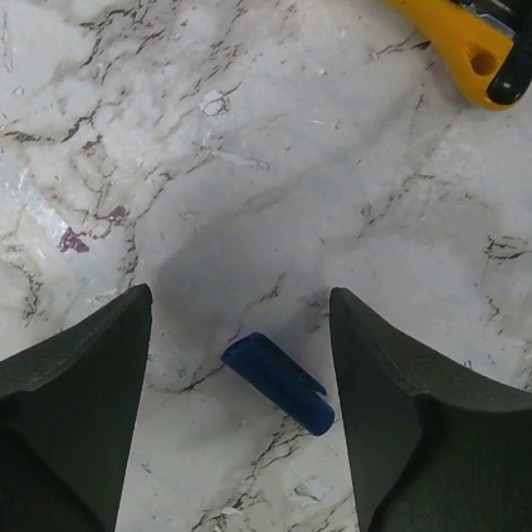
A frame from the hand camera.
Query: State the lateral offset of the blue marker cap at (x=253, y=356) with respect to the gripper tips.
Result: 4mm right.
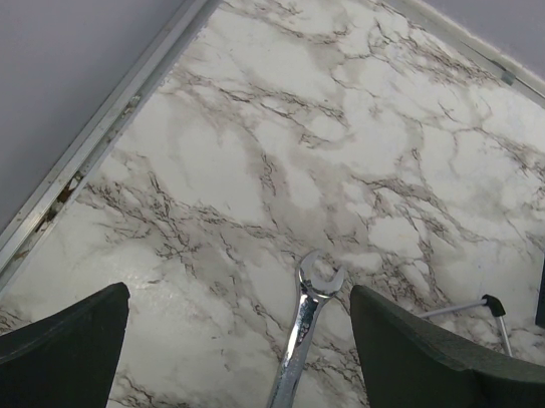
Query: State the lateral offset of the shiny silver wrench at (x=316, y=292) with respect to the gripper tips.
Result: 60mm right.
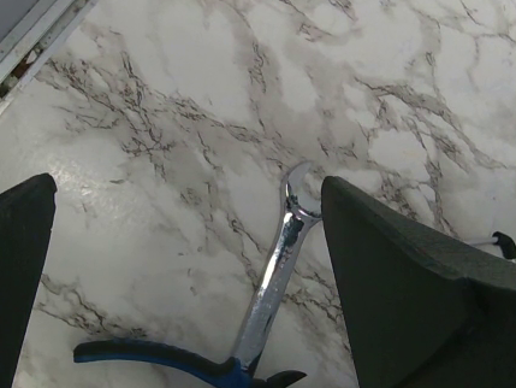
Query: State the lateral offset of the shiny wrench at (x=302, y=211) with respect to the gripper tips.
Result: 77mm right.
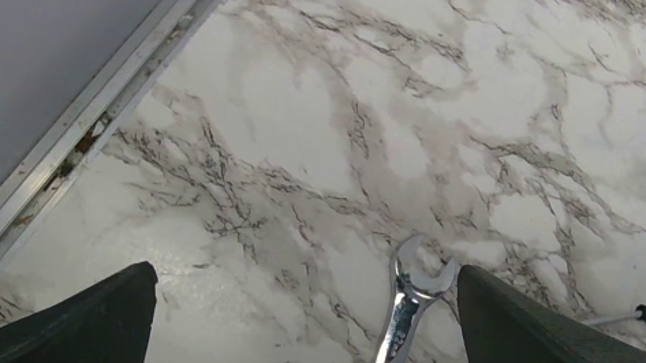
Query: State the lateral offset of the shiny silver wrench at (x=417, y=291) with respect to the gripper tips.
Result: 64mm right.
